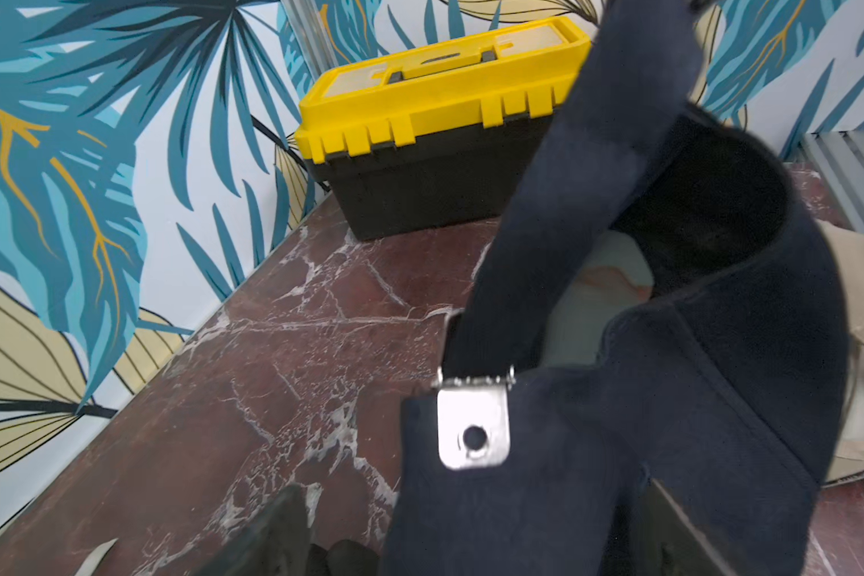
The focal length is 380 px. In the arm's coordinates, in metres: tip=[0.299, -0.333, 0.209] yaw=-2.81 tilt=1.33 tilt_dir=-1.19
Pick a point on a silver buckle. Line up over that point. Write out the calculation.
Silver buckle: at (474, 425)
Going straight down, the gripper lands at: (473, 497)
Offset right in the image ≈ 0.004 m
Offset up in the image ≈ 0.004 m
Image right, in the arm's axes = (cos(yaw), sin(yaw)) = (cos(-2.81), sin(-2.81)) = (-0.946, -0.326)
Image up, in the arm's axes = (-sin(yaw), cos(yaw)) = (0.326, -0.946)
Move = offset right * image right + offset up * image up = 0.004 * (-0.946, -0.326) + 0.004 * (0.326, -0.946) = (-0.002, -0.005) m
New position = tip + move = (0.299, -0.333) + (-0.002, -0.005) = (0.297, -0.338) m
Length of the move = sqrt((-0.002)^2 + (-0.005)^2) = 0.005 m
Lined up before moving (within 0.02 m)? 0.005 < 0.02, so yes
